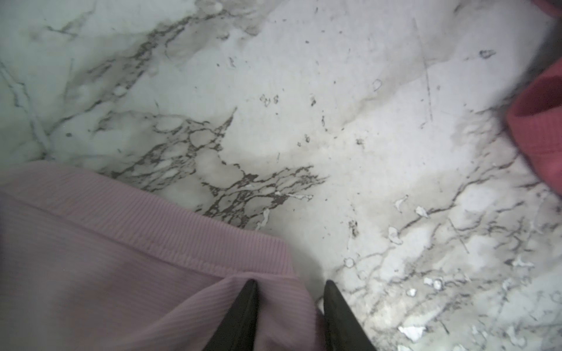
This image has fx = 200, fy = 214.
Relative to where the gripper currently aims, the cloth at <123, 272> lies 7.6 cm to the left and 1.2 cm up.
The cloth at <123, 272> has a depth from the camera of 9.0 cm.
